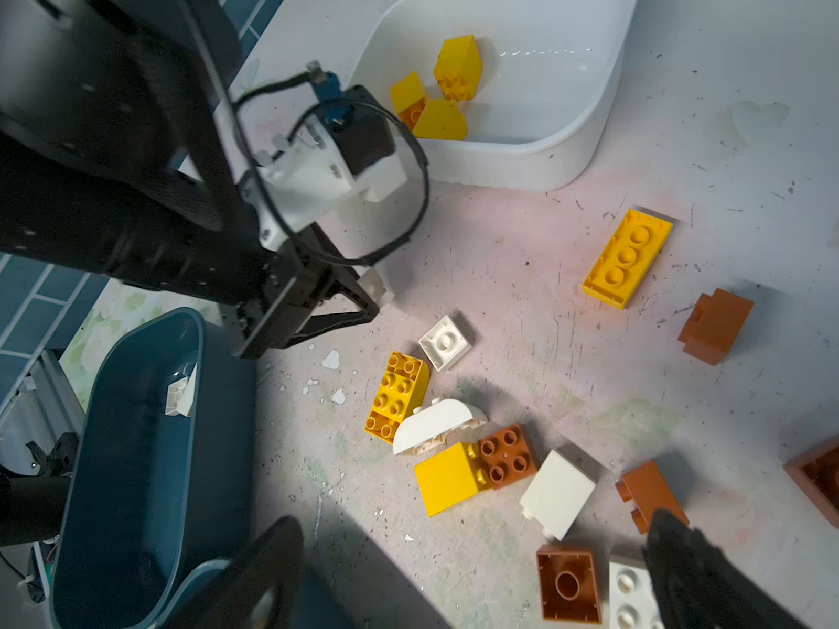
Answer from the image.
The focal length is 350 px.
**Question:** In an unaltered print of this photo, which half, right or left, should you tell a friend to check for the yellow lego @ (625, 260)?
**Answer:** right

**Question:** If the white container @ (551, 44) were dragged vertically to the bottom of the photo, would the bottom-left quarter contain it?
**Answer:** no

